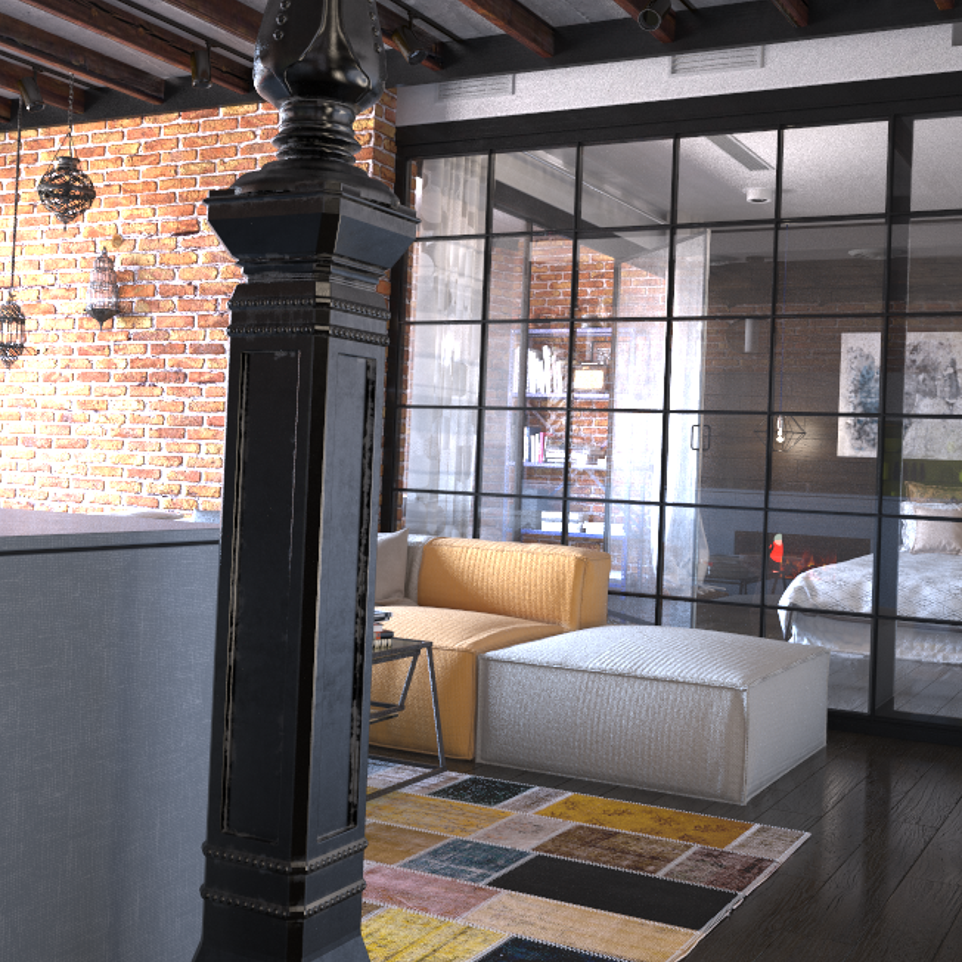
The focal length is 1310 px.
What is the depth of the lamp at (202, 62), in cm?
562.9
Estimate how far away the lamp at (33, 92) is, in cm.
611.0
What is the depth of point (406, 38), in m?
5.107
